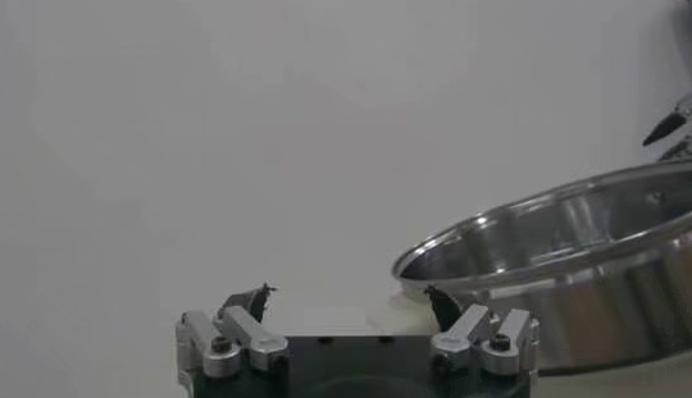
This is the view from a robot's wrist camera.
- the spot at pixel (247, 104) camera depth: 68.2 centimetres.
- distance camera to the spot at pixel (686, 239): 25.5 centimetres.
- 3D dist the spot at pixel (336, 286) to the spot at pixel (686, 239): 51.8 centimetres.
